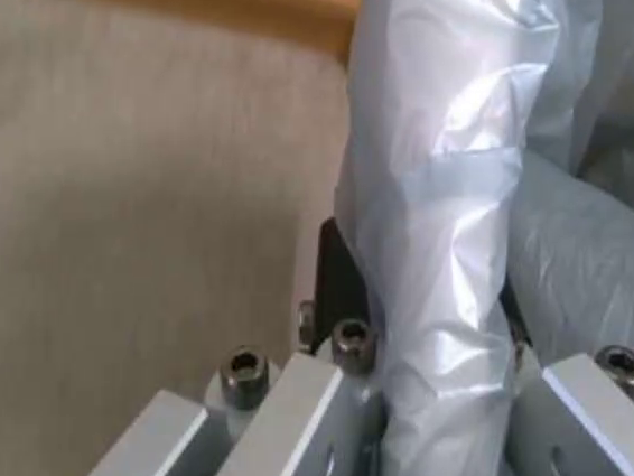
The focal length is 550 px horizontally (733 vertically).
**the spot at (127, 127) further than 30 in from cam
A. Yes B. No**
B. No

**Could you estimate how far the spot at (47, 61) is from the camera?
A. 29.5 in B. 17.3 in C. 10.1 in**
B. 17.3 in

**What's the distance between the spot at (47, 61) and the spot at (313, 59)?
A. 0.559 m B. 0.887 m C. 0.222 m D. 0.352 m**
C. 0.222 m

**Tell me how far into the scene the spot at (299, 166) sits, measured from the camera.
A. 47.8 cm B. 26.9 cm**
A. 47.8 cm

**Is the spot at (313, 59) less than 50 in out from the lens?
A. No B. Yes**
B. Yes

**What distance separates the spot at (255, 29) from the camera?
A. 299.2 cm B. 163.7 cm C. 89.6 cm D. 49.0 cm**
D. 49.0 cm

